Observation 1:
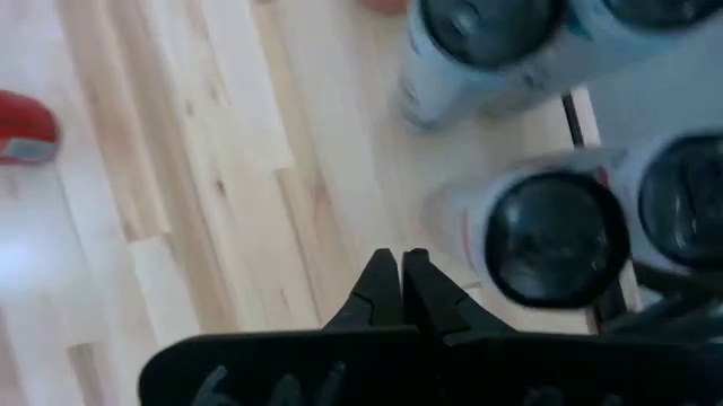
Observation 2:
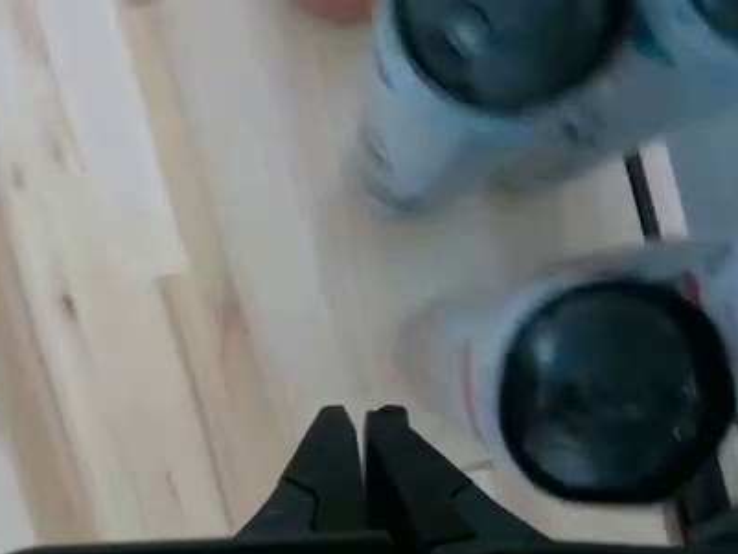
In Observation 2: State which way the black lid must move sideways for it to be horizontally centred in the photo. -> left
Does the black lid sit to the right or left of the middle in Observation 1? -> right
